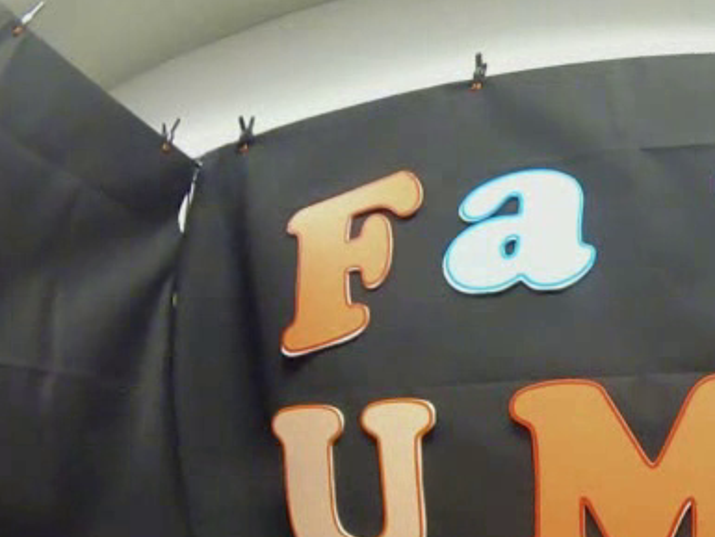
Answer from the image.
Estimate the distance from the camera to pixel (155, 253).
1. 6.14 m
2. 2.20 m
3. 3.68 m
4. 1.32 m
=> 4. 1.32 m
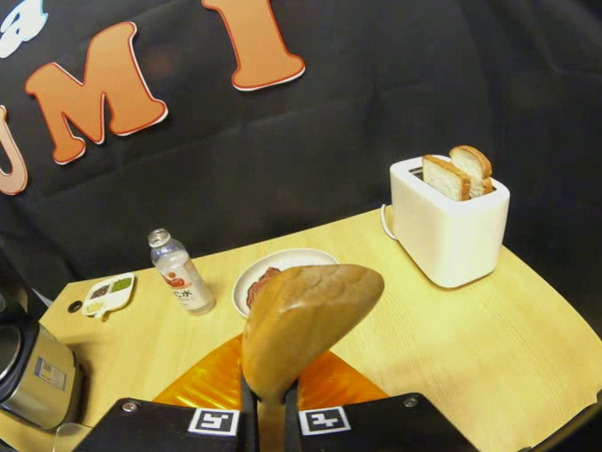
Estimate the distance from the camera to the light-brown wooden spoon at (309, 315).
1. 0.02 m
2. 0.07 m
3. 0.15 m
4. 0.04 m
=> 2. 0.07 m
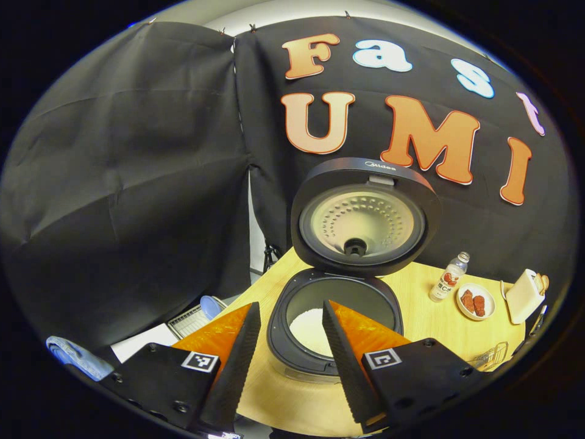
Estimate the distance from the camera to pixel (319, 357).
1. 0.21 m
2. 0.12 m
=> 1. 0.21 m
